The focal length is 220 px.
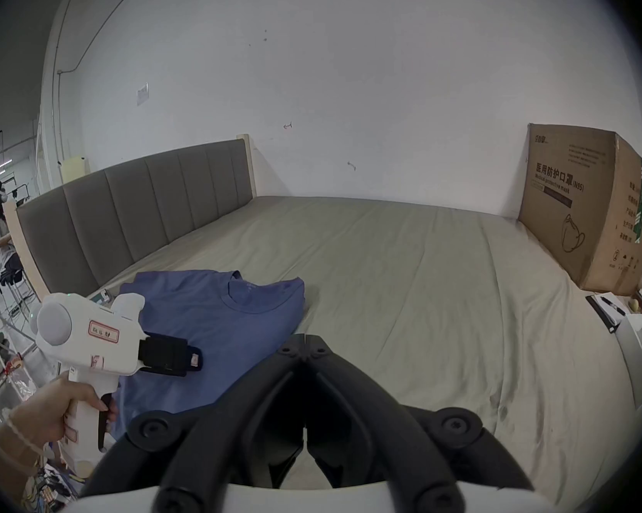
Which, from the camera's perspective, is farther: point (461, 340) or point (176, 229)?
point (176, 229)

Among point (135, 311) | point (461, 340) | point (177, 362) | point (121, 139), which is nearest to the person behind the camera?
point (135, 311)

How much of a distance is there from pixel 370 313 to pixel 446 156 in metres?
0.879

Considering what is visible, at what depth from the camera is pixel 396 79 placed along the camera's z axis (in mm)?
742

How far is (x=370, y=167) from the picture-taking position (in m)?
0.998

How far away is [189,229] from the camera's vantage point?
80.8cm

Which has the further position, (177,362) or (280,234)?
(280,234)

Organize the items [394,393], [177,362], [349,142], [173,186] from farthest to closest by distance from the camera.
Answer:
[349,142] > [173,186] > [394,393] > [177,362]

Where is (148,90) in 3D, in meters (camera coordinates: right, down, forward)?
(-1.370, -1.339, 1.030)

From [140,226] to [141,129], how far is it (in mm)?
1508

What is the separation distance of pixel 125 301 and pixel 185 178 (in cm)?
72.1

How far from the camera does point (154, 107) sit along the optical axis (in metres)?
1.105

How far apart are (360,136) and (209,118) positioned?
950 millimetres

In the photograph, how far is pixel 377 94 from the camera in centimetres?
80.8

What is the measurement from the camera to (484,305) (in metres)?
0.384

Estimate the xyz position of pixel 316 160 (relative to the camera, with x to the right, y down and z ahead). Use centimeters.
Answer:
(-1.8, -49.4, 106.2)

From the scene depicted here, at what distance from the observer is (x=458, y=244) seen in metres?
0.618

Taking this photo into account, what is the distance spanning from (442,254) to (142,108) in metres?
2.287

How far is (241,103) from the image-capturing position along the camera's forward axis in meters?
0.990

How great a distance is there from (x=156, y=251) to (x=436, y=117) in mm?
1301

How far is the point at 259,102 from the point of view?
3.173 feet

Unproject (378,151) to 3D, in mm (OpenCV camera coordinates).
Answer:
(282, -497, 946)

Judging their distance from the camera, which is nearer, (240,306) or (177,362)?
(177,362)
